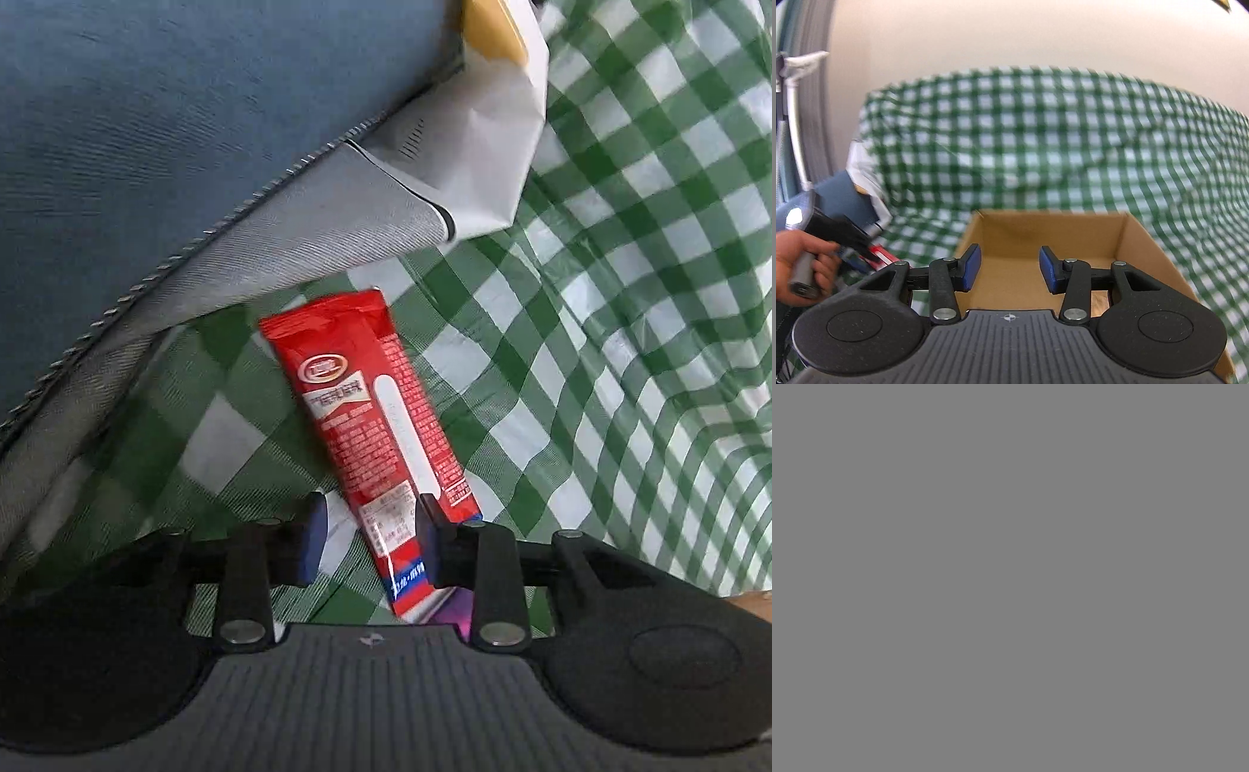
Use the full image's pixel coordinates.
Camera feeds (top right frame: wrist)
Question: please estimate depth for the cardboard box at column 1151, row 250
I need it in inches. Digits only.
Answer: 10.9

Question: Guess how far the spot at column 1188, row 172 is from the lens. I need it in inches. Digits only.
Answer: 21.0

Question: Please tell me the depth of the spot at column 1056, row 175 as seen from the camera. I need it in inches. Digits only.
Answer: 23.3

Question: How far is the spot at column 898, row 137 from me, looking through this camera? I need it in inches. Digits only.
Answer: 22.3

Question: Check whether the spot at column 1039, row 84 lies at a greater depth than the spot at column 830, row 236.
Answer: yes

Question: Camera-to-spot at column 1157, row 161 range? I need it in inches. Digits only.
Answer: 22.7

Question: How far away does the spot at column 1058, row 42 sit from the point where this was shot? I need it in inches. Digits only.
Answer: 24.3

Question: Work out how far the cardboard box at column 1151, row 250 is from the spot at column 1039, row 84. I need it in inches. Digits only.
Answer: 20.9

